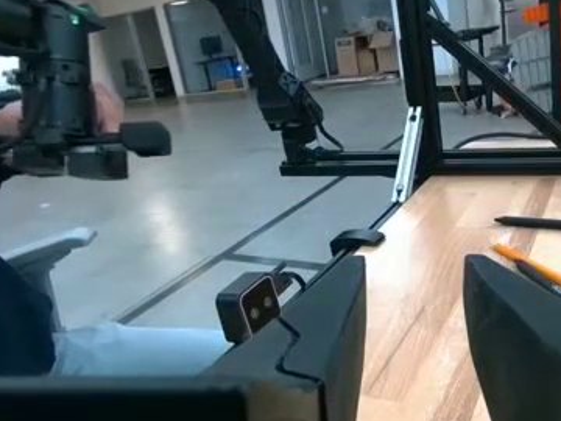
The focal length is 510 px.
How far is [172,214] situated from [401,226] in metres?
2.969

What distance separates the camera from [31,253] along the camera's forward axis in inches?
35.56

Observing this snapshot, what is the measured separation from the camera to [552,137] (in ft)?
2.037

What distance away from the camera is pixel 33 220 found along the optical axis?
3.922m

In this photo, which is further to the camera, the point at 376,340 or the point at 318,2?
the point at 318,2

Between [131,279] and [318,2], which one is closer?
[131,279]

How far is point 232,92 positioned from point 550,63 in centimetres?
367.0

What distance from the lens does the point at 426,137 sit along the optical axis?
2.357ft

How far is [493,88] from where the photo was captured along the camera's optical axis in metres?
0.640

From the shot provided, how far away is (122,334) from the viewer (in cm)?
70.3

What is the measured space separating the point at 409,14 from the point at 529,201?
30.2cm

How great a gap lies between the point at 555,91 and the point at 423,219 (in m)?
2.053

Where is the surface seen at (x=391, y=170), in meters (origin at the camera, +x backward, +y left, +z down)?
(-0.783, -0.178, -0.063)

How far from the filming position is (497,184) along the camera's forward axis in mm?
644

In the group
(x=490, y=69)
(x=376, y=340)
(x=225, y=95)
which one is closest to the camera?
(x=376, y=340)

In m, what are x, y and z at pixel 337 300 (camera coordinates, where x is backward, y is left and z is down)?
(-0.081, -0.009, 0.014)

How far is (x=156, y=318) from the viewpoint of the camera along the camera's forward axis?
2.206 meters

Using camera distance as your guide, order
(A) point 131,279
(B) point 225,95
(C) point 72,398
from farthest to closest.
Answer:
(B) point 225,95
(A) point 131,279
(C) point 72,398

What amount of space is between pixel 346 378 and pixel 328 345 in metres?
0.012

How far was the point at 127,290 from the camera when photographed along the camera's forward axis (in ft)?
8.213

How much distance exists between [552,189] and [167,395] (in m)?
0.659

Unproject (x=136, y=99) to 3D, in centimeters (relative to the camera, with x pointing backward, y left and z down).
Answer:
(-563.0, 150.4, -119.7)
